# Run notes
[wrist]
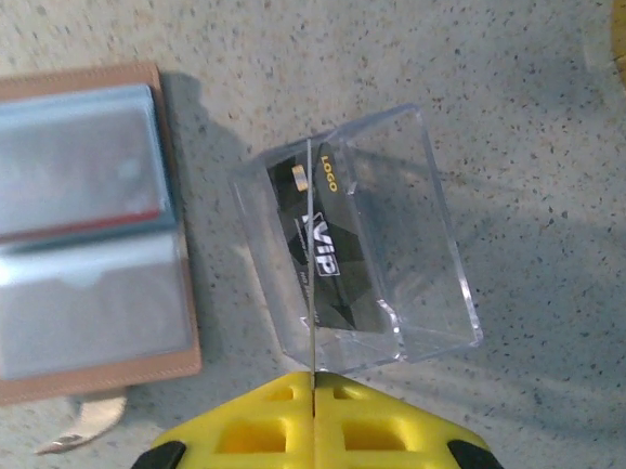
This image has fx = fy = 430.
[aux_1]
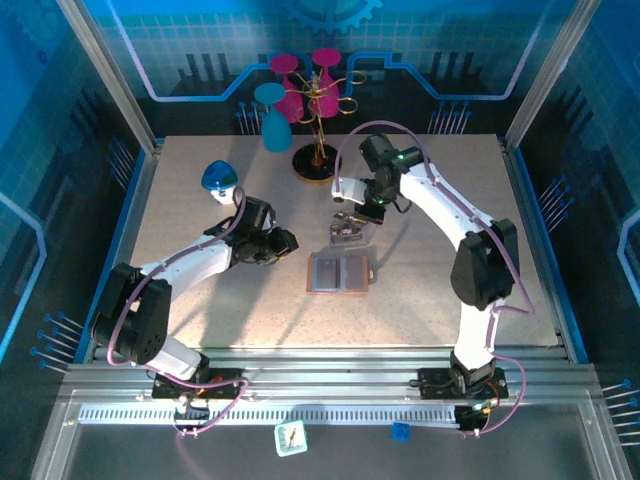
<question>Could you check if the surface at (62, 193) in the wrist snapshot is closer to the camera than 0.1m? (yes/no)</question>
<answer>No.</answer>
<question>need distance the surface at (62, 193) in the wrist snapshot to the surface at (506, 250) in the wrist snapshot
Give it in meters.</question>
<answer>I get 0.235m.</answer>
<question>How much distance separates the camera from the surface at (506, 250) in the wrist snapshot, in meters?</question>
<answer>0.240m or so.</answer>
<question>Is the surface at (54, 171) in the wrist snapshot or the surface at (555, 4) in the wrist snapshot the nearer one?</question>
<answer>The surface at (54, 171) in the wrist snapshot is closer.</answer>
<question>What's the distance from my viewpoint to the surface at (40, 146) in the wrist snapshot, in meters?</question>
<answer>Roughly 0.198m.</answer>
